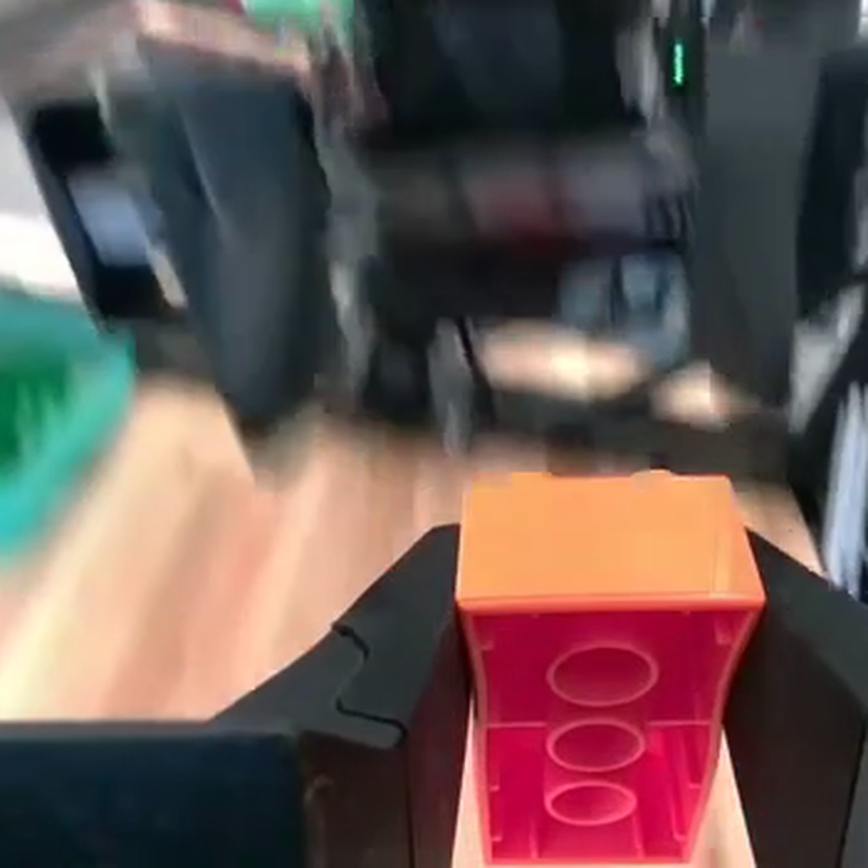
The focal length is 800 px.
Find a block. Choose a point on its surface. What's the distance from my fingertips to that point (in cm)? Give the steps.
Where the fingertips would meet: at (591, 570), depth ≈ 11.0 cm
Block: at (607, 574), depth ≈ 8.3 cm
Forward = object depth - fingertip depth = 8.3 - 11.0 = -2.7 cm
Right of the fingertips ≈ -0.1 cm
Down from the fingertips ≈ -0.4 cm
Total distance = sqrt(forward^2 + right^2 + down^2) = sqrt((-2.7)^2 + (-0.1)^2 + (-0.4)^2) = 2.7 cm
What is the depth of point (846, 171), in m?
0.17
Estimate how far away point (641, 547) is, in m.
0.09
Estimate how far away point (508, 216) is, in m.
0.16
